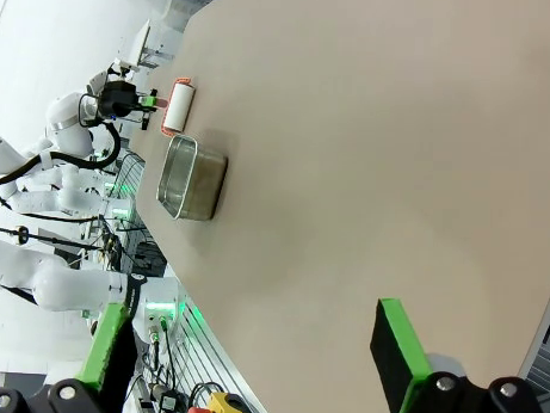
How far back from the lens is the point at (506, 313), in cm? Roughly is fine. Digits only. 23
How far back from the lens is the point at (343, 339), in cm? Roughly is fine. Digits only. 35
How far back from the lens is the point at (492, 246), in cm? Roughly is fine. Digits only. 25
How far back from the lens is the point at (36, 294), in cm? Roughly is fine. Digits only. 95
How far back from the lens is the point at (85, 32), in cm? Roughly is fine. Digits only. 422
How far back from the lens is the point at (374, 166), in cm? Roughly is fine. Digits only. 36
